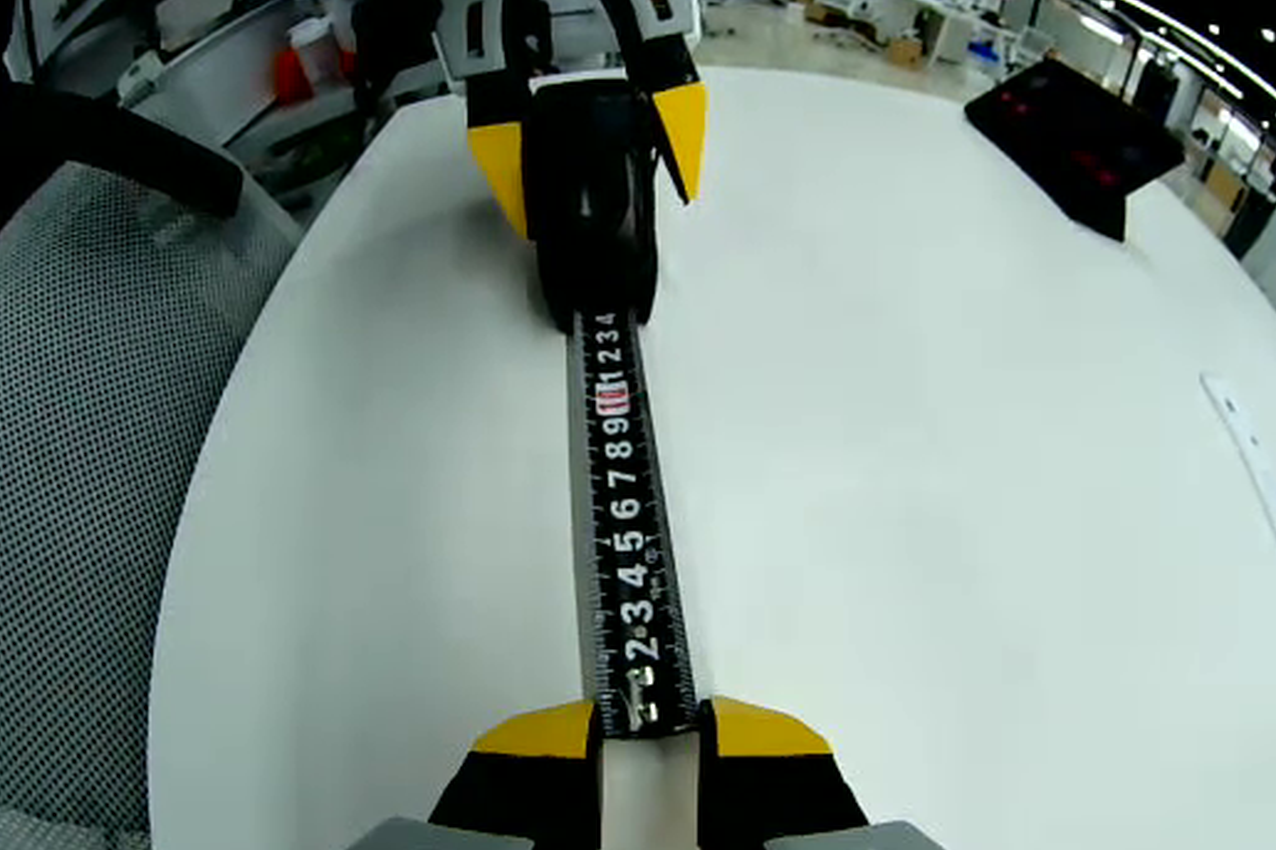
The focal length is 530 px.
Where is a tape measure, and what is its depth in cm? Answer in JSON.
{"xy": [641, 680], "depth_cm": 11.8}
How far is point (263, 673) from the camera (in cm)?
12.2
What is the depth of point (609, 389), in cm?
17.4
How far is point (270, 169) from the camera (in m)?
1.057
